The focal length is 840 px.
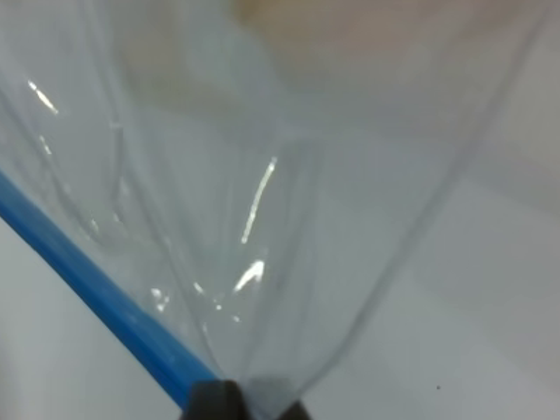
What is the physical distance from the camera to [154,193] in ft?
1.036

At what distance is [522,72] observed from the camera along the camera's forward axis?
19.0cm

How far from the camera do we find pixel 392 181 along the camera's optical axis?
22.3 cm

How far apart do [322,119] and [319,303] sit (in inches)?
2.10

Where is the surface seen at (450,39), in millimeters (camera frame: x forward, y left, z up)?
(204, -40, 40)

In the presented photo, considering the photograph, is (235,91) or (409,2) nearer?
(409,2)

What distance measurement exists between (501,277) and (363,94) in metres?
0.062

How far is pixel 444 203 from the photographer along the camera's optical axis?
0.208m

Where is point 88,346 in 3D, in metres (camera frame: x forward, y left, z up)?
(0.360, 0.083, -0.059)

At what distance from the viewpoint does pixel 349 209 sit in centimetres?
23.7

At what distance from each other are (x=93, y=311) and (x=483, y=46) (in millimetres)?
211

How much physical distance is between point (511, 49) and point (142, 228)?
0.170m

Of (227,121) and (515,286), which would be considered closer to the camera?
(515,286)

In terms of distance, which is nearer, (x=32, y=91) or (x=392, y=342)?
(x=392, y=342)

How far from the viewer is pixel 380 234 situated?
8.97 inches

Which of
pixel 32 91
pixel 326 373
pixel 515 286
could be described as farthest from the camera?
pixel 32 91

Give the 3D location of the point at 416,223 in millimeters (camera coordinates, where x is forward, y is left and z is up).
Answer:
(217, -34, -3)

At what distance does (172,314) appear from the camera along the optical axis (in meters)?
0.303

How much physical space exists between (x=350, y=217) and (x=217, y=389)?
0.131 meters

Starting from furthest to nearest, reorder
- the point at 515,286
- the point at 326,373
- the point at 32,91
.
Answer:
the point at 32,91, the point at 326,373, the point at 515,286

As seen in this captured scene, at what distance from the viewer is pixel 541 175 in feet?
0.617

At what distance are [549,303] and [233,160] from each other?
0.123 meters

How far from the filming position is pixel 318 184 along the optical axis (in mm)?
247
